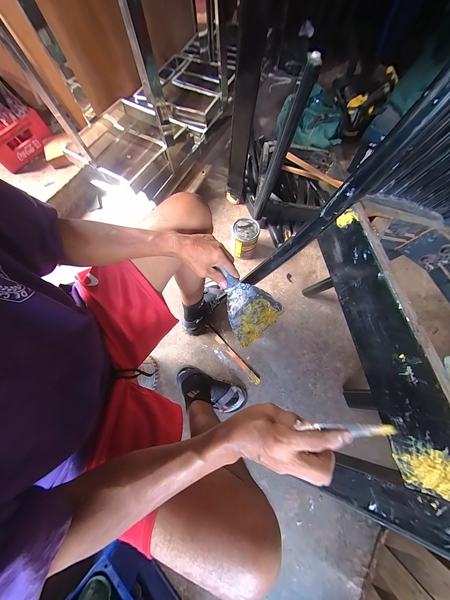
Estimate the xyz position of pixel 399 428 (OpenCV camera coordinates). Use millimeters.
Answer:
(182, 134, 204)

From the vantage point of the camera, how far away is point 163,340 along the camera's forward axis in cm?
72.7

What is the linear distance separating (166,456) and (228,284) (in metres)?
0.278

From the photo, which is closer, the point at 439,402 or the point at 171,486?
the point at 439,402

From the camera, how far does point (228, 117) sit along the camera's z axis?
0.952m

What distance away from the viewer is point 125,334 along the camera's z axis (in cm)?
38.6

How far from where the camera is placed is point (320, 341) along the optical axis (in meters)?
0.715

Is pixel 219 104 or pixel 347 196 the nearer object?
pixel 347 196

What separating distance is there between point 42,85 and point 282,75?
1.285 metres

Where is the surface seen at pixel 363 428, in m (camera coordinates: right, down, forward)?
(0.147, 0.136, 0.209)

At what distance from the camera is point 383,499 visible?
8.46 inches

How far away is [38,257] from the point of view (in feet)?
0.892

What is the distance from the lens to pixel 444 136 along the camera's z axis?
238 mm

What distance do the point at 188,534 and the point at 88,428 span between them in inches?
7.32

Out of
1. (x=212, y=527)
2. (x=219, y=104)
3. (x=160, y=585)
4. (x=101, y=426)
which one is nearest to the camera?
(x=212, y=527)

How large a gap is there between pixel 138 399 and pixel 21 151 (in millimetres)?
1220

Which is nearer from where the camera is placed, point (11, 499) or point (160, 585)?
point (11, 499)

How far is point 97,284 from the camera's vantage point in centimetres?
35.8

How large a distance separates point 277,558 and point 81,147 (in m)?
1.089

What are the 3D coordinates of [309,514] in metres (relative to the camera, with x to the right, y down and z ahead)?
(0.242, 0.615, 0.564)

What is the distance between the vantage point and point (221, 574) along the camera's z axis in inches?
8.95

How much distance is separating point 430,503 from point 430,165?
0.406m

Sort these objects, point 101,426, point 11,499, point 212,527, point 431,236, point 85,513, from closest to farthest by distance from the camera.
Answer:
point 11,499
point 85,513
point 212,527
point 101,426
point 431,236
